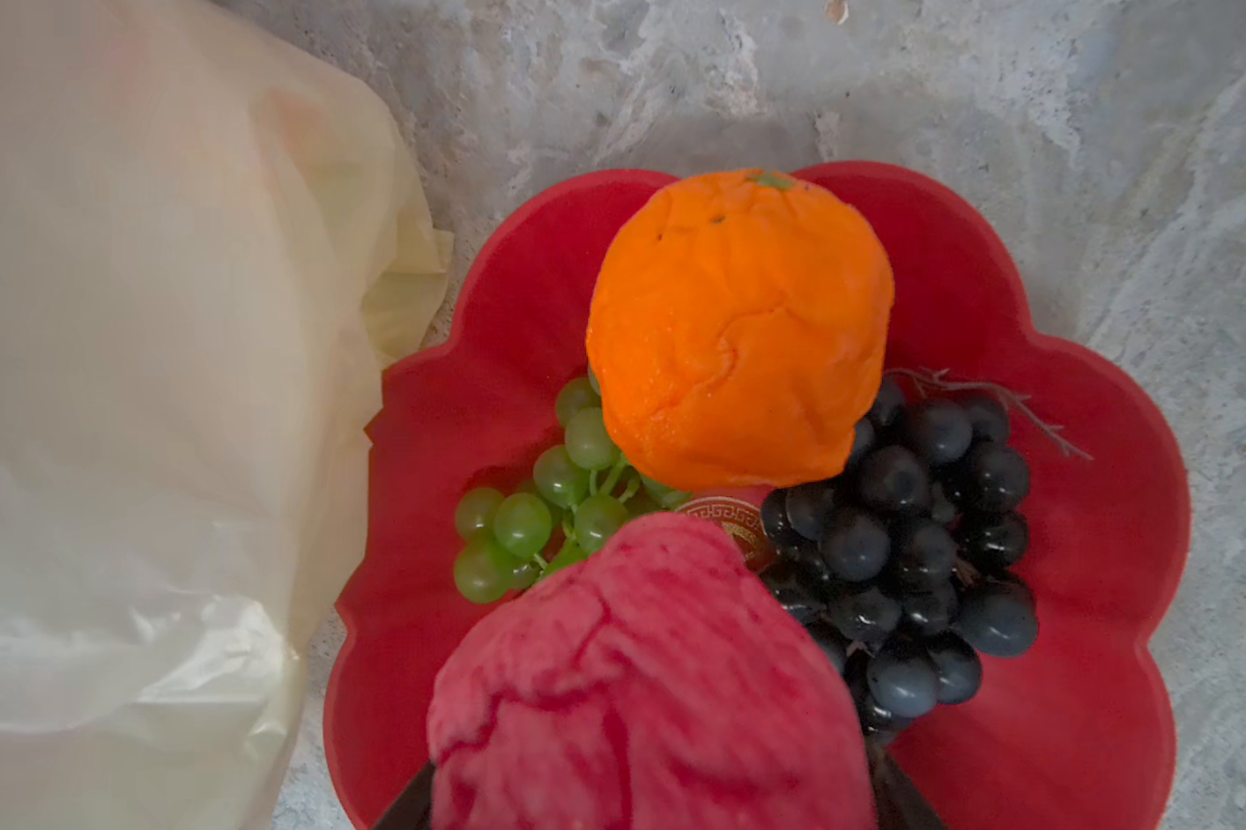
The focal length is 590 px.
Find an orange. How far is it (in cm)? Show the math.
Location: (734, 329)
Edge pixels: (591, 310), (885, 354)
Span in the image = sqrt((885 - 591)^2 + (354 - 310)^2) = 297 px
True span: about 6.5 cm
Depth = focal length * true span / span in the image = 590 * 6.5 / 297 = 12.9 cm
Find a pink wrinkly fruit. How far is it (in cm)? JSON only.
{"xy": [652, 739], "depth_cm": 6.8}
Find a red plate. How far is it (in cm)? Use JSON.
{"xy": [1064, 739], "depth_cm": 18.2}
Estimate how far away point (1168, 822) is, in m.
0.217
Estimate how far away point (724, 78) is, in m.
0.208
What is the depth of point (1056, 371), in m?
0.164
